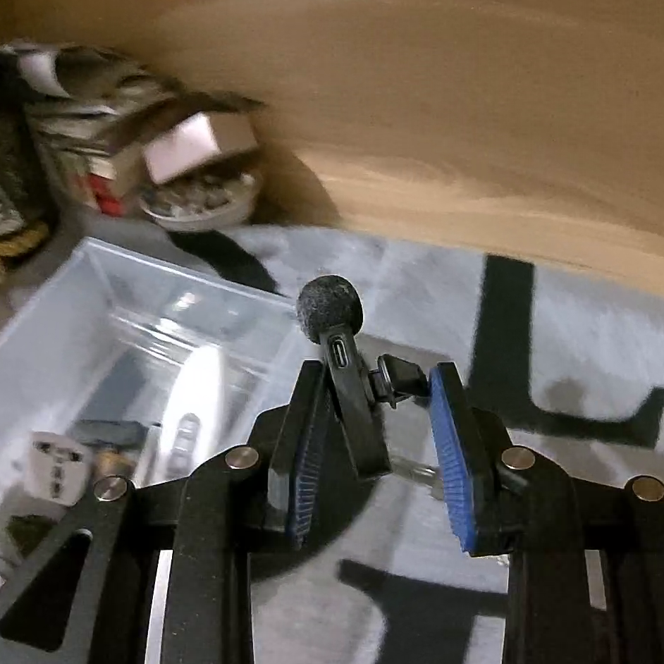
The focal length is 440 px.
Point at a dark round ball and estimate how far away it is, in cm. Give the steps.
Pixel: (329, 301)
Endpoints: (297, 315), (359, 299)
Span in the image = sqrt((359 - 297)**2 + (315 - 299)**2) = 64 px
Actual span ~ 1.9 cm
Distance from the camera = focal length * actual span / span in the image = 440 * 1.9 / 64 = 13.1 cm
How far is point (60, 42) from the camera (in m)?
0.349
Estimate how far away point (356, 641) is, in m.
0.147
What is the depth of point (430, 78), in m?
0.308
